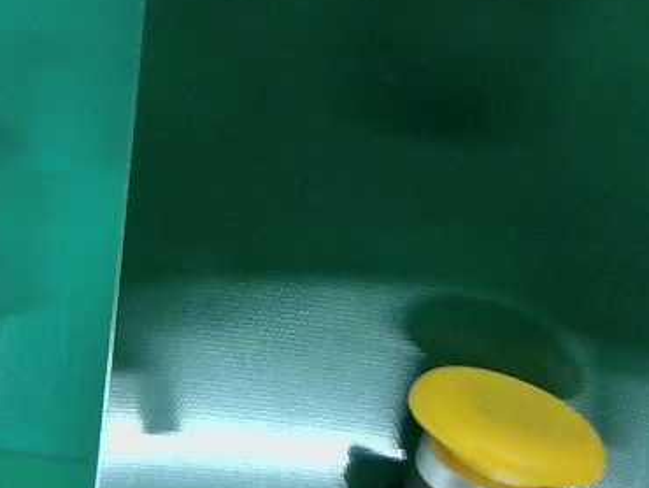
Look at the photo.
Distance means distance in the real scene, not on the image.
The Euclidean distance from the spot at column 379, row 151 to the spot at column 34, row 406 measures 15cm.
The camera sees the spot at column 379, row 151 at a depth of 16cm.
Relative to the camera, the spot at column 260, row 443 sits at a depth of 18cm.
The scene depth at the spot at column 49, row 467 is 25cm.
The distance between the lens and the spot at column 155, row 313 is 17cm.
